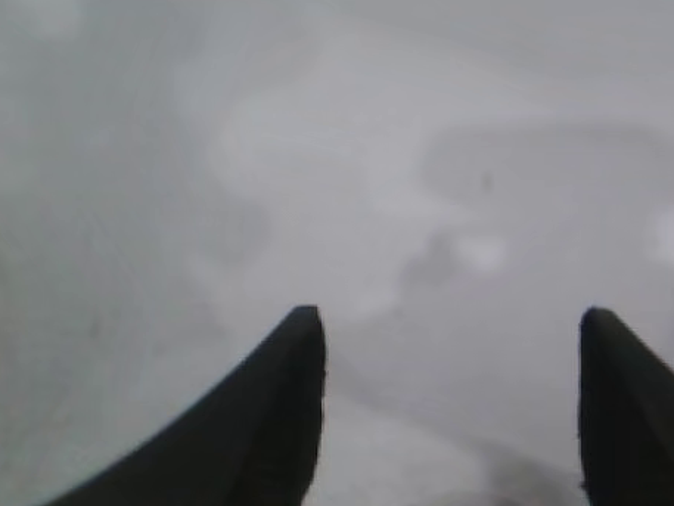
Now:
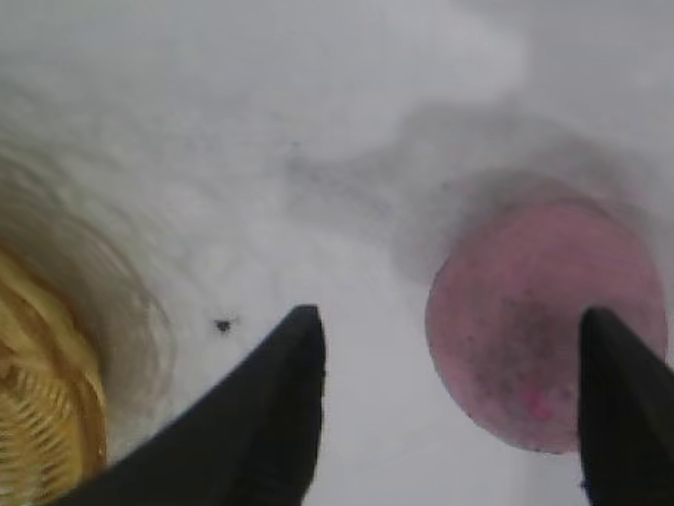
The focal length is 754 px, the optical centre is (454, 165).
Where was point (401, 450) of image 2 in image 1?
out of view
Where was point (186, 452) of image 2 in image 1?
on the gripper
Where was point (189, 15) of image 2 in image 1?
hidden
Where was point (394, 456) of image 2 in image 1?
out of view
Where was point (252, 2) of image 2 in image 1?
hidden
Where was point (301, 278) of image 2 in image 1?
out of view
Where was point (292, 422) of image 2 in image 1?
on the gripper
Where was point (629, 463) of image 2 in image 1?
on the gripper
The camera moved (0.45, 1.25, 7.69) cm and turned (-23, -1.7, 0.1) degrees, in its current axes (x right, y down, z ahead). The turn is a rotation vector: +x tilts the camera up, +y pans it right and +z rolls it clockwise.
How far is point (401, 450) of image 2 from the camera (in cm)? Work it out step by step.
Match in image 1: out of view, so can't triangulate
Estimated depth: about 24.3 cm
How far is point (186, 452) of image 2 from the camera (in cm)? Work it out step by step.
Match in image 1: it moves with the camera, so can't triangulate
Estimated depth: about 7.9 cm
